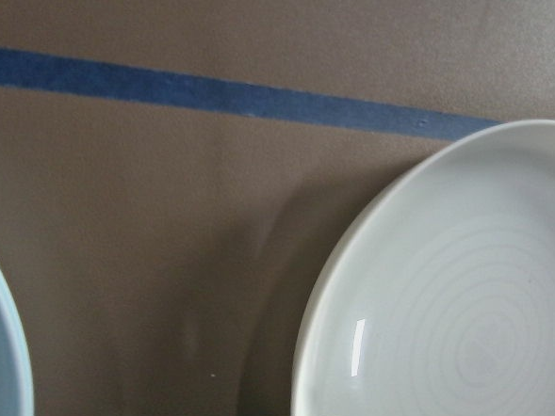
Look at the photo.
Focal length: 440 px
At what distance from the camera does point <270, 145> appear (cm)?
14.4 centimetres.

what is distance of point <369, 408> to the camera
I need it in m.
0.163 metres.

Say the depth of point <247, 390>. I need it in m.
0.152 metres.

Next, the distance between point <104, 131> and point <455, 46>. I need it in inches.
4.9 inches.

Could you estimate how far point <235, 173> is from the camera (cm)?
14.1 centimetres.

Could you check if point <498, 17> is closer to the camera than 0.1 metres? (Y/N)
N.

